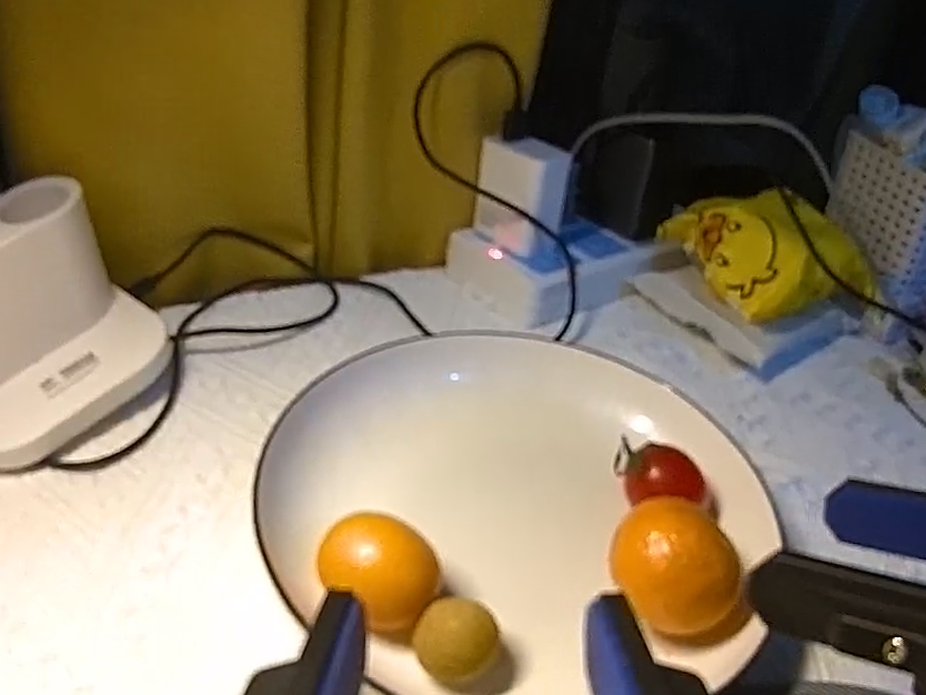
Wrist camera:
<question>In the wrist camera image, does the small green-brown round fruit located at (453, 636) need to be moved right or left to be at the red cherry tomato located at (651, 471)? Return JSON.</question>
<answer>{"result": "right"}</answer>
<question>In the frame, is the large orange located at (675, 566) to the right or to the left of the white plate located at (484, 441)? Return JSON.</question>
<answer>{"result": "right"}</answer>
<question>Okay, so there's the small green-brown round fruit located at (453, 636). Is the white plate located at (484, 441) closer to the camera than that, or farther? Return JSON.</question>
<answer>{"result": "farther"}</answer>
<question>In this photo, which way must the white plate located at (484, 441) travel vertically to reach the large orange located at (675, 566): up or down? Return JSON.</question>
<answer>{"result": "down"}</answer>
